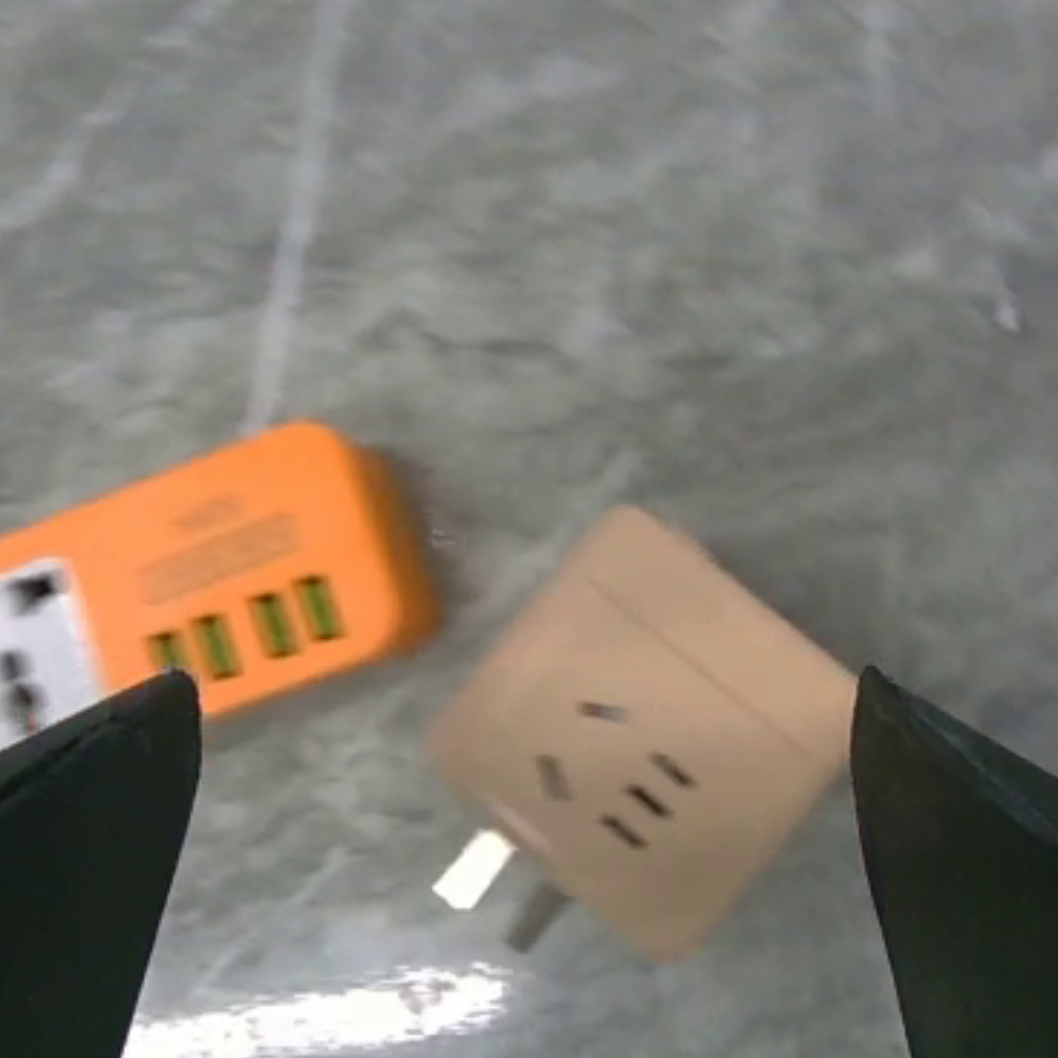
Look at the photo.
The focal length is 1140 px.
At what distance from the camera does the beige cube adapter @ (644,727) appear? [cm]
18.3
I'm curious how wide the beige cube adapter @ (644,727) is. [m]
0.056
